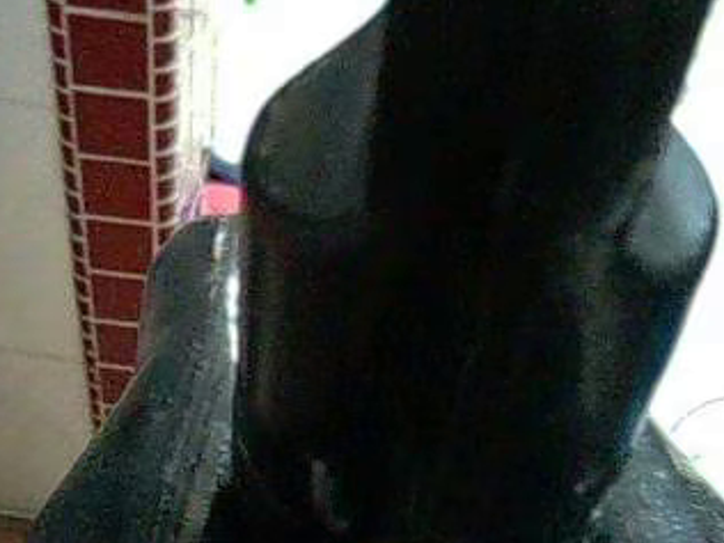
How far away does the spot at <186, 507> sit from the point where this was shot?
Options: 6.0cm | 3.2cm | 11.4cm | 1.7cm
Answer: 6.0cm
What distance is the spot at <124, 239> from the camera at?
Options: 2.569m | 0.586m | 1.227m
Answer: 0.586m
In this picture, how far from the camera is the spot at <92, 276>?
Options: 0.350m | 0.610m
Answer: 0.610m
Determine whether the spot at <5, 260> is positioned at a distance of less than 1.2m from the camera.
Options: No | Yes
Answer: Yes
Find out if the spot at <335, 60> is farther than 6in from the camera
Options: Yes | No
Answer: No
